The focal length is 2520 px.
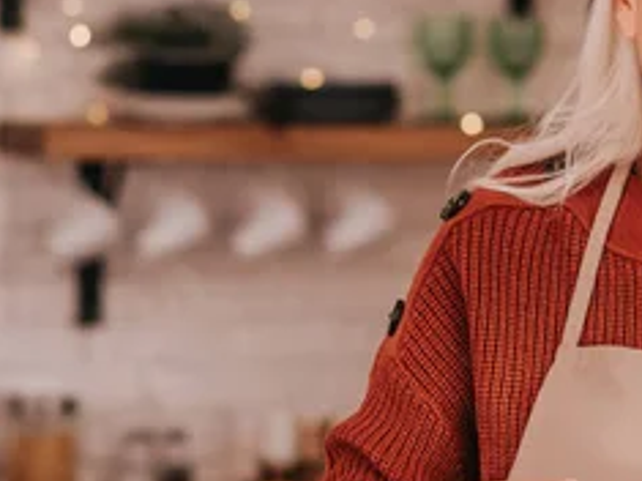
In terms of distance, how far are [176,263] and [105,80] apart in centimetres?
40

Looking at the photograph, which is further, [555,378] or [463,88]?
[463,88]

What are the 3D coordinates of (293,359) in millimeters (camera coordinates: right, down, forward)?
(-53, 232, 4953)

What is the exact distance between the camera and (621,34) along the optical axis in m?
2.32

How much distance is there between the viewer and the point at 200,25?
15.3ft

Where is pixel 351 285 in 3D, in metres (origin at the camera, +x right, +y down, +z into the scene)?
(0.06, 0.09, 4.99)

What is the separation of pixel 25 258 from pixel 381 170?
0.73 m

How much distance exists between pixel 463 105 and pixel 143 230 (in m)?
0.70

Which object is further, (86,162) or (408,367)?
(86,162)

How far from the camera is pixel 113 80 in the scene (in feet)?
15.4

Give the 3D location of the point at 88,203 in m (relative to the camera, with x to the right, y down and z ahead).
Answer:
(-0.43, -0.07, 4.74)

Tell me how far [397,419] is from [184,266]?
2722 millimetres

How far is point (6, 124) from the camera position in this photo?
186 inches

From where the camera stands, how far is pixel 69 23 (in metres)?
4.82

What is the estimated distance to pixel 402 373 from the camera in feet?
7.29

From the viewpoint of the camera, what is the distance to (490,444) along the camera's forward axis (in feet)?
7.26

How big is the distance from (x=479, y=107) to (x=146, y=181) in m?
0.68

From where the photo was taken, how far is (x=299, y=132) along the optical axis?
465 cm

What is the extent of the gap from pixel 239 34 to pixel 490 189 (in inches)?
94.9

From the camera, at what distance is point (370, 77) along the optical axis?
496cm

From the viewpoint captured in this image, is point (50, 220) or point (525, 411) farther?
point (50, 220)
